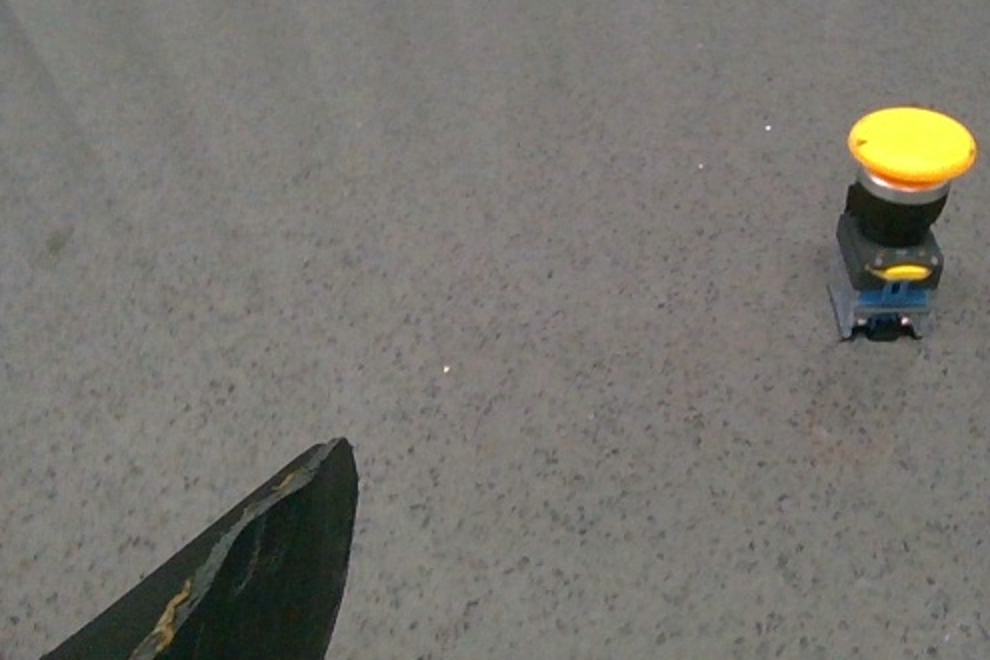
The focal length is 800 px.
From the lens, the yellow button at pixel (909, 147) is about 25cm away.
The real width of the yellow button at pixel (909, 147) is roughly 4cm.
